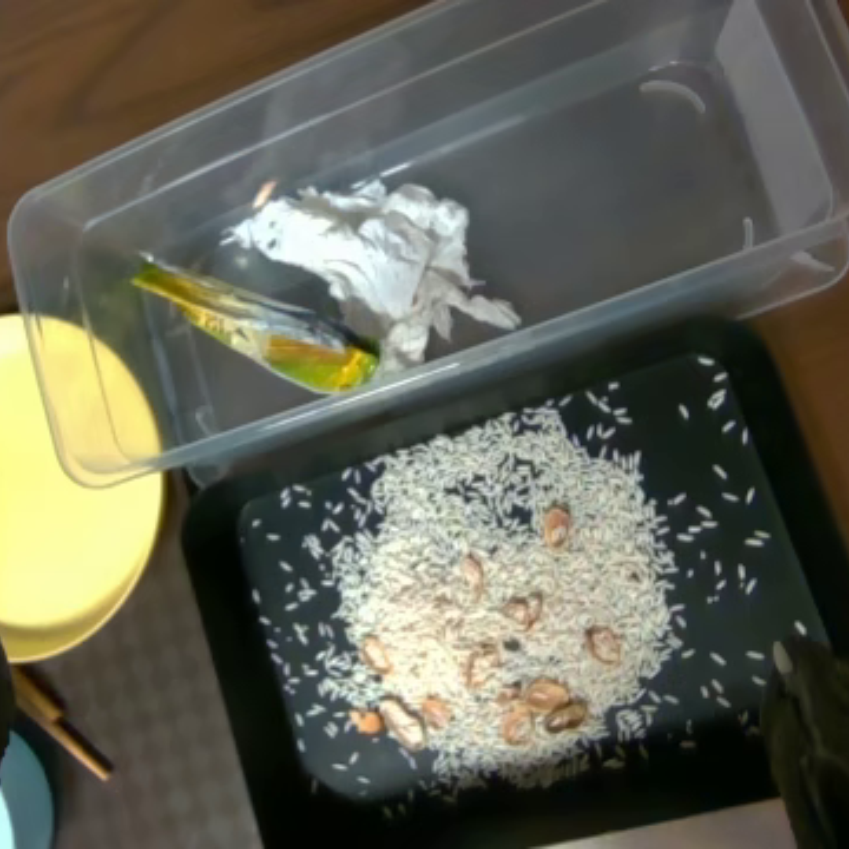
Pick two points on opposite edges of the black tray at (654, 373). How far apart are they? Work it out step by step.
True size ≈ 28.5 cm
Edges: (229, 712), (833, 526)
Apparent size = √((833 − 229)² + (712 − 526)²) = 632 px
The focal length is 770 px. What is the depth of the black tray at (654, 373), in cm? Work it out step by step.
Depth = focal length × true size ÷ apparent size = 770 × 28.5 ÷ 632 = 34.7 cm
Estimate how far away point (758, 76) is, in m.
0.34
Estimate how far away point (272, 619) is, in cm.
38.6
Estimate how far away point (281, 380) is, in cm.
39.4
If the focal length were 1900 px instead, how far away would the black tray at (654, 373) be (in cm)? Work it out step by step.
Depth = focal length × true size ÷ apparent size = 1900 × 28.5 ÷ 632 = 85.7 cm
